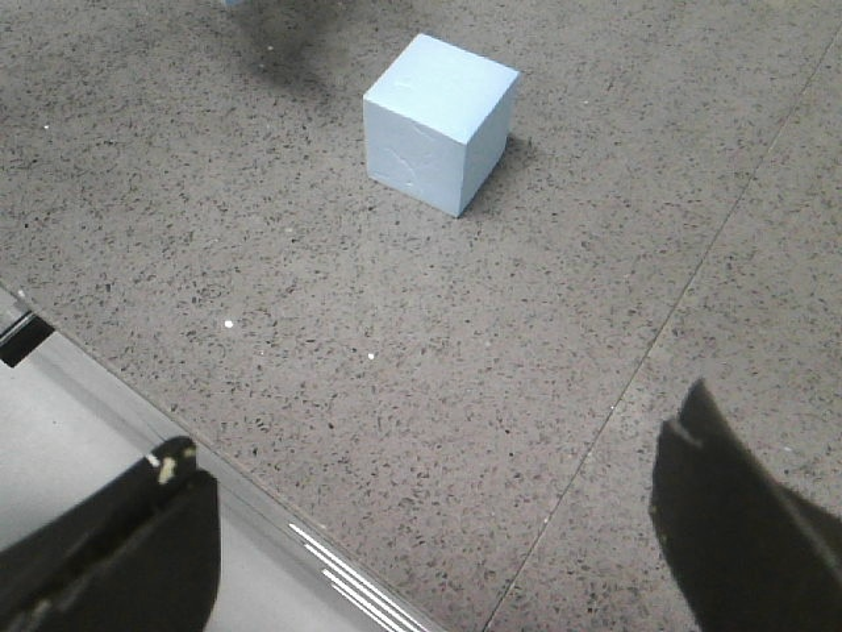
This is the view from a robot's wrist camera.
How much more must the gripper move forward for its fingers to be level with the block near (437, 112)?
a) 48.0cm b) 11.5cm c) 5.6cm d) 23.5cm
d)
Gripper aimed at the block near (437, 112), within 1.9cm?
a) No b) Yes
a)
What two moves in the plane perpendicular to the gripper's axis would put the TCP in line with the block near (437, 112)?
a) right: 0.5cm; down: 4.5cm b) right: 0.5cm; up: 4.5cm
b)
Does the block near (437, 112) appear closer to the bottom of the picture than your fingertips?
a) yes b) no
b)
